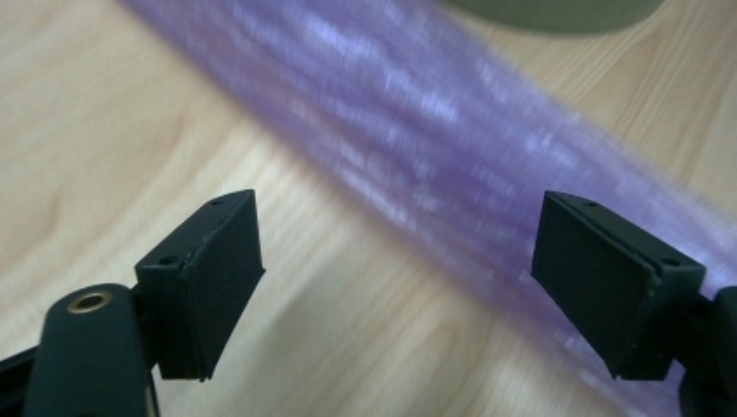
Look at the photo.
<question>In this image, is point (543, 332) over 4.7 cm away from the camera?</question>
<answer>Yes.</answer>
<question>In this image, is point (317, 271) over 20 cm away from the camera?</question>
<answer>No.</answer>
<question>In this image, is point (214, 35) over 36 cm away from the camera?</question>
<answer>No.</answer>
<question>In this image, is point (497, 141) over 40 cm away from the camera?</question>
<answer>No.</answer>
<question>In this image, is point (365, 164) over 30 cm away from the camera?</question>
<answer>No.</answer>
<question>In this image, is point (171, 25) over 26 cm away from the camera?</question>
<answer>No.</answer>
